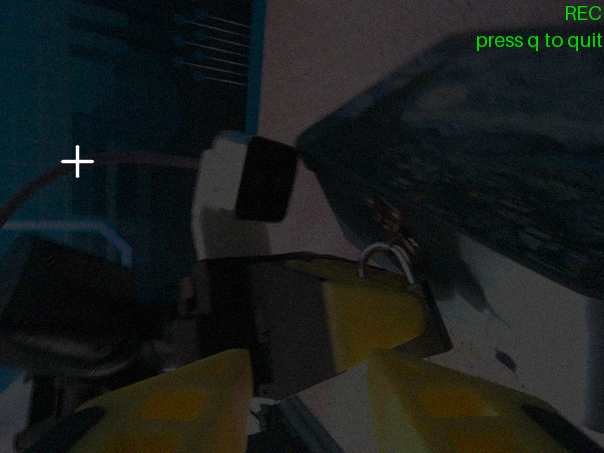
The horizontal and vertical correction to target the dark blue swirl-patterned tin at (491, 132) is 7 cm right and 4 cm up.
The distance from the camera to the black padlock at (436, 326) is 14 cm.
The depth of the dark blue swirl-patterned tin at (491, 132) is 14 cm.
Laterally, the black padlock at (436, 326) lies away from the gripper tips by 5 cm right.
